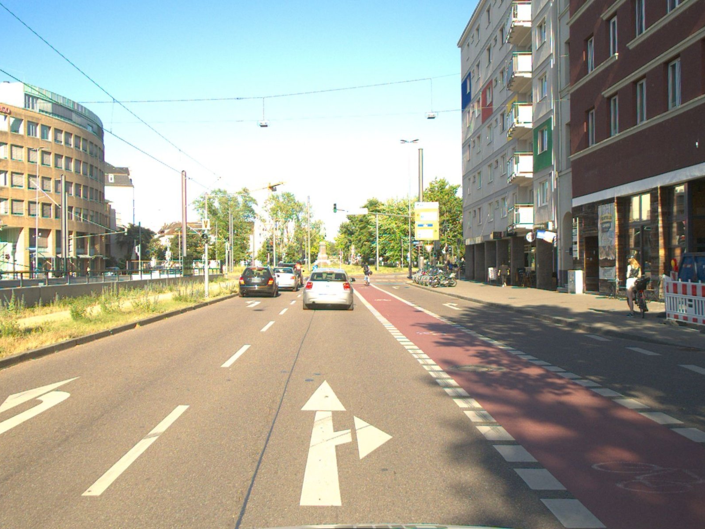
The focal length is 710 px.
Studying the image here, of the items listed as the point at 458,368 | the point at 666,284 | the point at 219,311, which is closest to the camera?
the point at 458,368

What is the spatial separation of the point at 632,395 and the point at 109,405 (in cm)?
604

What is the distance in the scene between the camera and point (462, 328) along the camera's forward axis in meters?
18.4

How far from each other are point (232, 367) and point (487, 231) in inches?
1808

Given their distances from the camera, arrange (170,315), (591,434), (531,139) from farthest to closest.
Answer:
(531,139)
(170,315)
(591,434)

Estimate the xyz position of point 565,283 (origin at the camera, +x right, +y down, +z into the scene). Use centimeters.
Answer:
(1091, 93, 3649)

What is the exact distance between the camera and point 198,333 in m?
15.9

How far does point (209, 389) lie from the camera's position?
861cm

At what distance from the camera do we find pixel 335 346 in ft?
44.6

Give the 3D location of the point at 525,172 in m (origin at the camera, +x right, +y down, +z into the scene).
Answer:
(10.09, -5.11, 41.33)

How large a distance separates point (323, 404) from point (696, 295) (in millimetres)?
11993

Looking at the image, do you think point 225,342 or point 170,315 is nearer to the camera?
point 225,342

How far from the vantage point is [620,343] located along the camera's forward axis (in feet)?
51.8

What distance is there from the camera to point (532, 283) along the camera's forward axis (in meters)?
44.9

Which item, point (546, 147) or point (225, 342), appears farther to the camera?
point (546, 147)

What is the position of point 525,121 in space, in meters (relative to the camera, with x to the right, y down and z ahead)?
(10.05, -7.93, 41.30)

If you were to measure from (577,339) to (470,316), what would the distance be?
22.7 ft

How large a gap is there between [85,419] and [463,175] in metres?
60.5

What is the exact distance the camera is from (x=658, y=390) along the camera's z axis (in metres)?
8.78

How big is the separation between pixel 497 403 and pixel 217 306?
64.3 feet

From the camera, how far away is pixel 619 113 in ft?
95.6

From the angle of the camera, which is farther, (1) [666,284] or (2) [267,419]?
(1) [666,284]

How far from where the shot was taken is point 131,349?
12484mm
